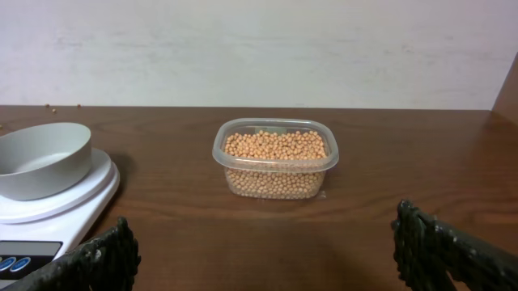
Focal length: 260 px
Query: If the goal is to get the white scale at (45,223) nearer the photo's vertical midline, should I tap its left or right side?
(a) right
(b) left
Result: b
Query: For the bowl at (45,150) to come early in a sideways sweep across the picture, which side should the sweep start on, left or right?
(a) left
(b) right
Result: a
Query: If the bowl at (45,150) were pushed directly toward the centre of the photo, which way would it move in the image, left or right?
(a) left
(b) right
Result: b
